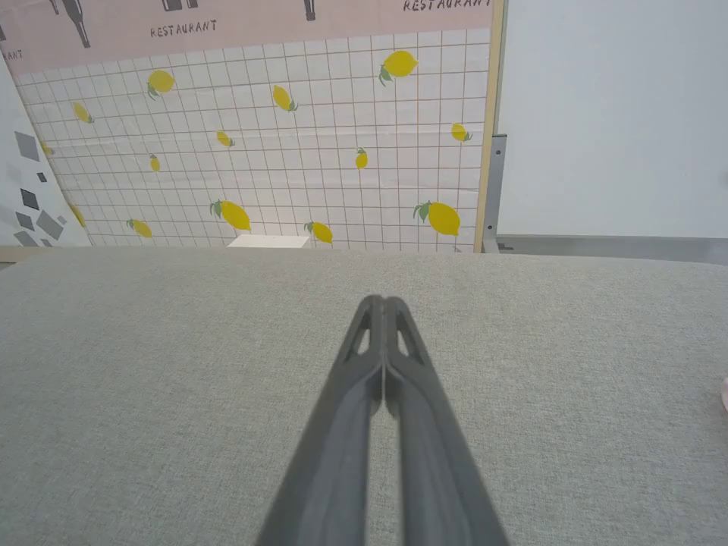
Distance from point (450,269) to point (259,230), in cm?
Approximately 79.3 centimeters
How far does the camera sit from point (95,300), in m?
Approximately 0.426 meters
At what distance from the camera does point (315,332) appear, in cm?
Approximately 34.6 centimeters
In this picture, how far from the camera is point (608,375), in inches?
Approximately 10.9 inches
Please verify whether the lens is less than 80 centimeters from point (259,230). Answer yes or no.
No
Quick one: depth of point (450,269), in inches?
Approximately 17.2 inches
